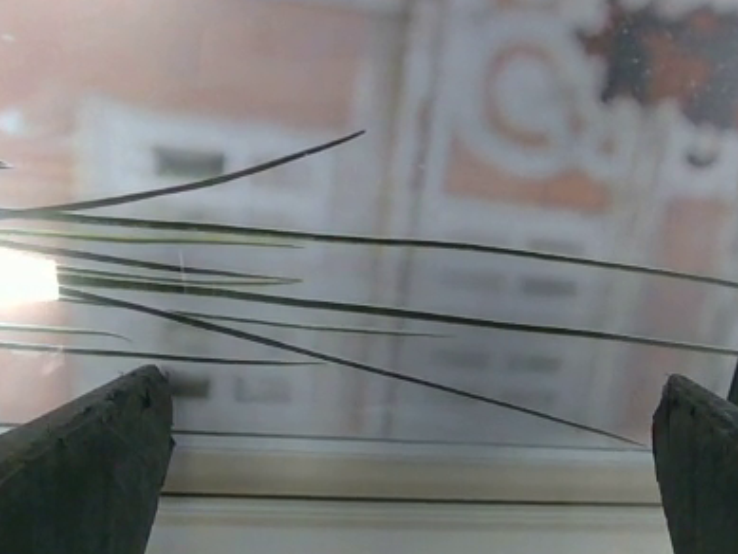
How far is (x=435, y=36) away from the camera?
144 mm

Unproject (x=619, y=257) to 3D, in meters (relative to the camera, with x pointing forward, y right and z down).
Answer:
(0.162, 0.051, -0.004)

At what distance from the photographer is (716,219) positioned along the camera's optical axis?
6.39 inches

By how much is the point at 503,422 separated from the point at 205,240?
72 mm

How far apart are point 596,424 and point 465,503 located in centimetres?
3.4

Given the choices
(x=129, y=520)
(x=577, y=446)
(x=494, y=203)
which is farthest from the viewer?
(x=577, y=446)

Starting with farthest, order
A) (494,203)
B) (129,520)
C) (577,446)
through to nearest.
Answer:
(577,446) → (494,203) → (129,520)

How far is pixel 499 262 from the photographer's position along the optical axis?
0.159 metres

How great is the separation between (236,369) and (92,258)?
3.3 centimetres

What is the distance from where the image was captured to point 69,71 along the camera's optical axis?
0.139 meters

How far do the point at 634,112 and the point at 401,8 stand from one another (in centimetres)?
4.9

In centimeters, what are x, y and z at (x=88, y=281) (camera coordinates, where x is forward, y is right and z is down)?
(15.1, -5.0, 0.1)

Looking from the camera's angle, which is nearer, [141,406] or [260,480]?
[141,406]

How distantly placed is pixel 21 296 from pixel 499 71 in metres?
0.094

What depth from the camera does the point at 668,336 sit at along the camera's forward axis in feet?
0.556

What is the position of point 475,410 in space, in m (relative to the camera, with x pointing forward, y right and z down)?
(0.170, 0.022, 0.028)

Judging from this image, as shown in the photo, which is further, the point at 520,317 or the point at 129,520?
the point at 520,317

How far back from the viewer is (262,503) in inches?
6.75

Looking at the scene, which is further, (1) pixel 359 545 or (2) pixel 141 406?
(1) pixel 359 545

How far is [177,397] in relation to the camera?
6.32 inches

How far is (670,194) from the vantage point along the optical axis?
0.522ft

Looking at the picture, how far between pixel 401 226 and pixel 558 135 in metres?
0.034

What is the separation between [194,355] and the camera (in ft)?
0.519
